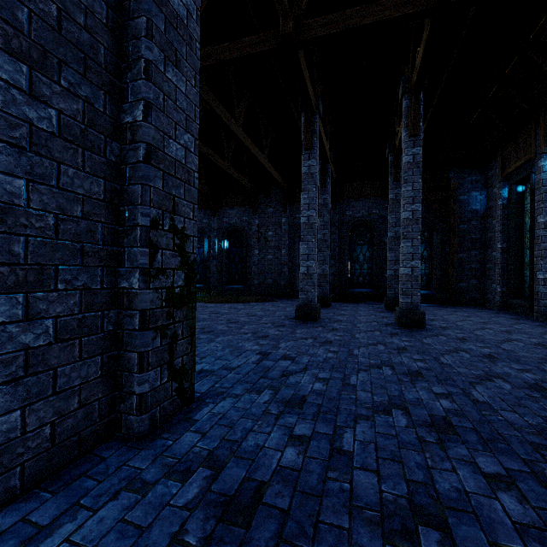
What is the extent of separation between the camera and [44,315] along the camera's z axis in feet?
6.29

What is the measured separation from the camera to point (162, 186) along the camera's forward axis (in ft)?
8.59

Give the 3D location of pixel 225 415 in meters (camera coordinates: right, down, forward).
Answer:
(-0.51, 1.49, 2.87)

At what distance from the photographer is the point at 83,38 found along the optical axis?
7.09 ft

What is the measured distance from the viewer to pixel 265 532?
158cm

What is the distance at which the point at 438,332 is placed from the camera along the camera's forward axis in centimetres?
735

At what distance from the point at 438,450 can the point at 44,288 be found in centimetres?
336

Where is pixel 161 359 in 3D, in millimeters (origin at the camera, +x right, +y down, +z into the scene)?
(-1078, 824, 2623)

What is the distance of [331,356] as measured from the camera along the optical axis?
4.99 m

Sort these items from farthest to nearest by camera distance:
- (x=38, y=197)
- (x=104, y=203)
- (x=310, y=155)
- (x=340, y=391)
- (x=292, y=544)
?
(x=310, y=155) → (x=340, y=391) → (x=104, y=203) → (x=38, y=197) → (x=292, y=544)

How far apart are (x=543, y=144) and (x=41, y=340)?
13.9m

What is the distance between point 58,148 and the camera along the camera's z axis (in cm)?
199

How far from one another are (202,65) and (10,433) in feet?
26.1

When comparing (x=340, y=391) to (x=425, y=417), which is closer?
(x=425, y=417)

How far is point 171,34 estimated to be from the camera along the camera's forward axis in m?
2.71

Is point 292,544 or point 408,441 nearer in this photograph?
point 292,544

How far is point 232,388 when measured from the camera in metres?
3.59

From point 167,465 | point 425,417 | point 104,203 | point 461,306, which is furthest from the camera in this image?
point 461,306

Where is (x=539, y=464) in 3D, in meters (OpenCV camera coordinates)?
(2.13, 1.53, 2.19)

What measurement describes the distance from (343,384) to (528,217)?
40.8ft

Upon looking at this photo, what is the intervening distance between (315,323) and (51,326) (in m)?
7.14

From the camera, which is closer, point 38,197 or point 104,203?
point 38,197

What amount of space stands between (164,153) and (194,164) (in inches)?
19.6
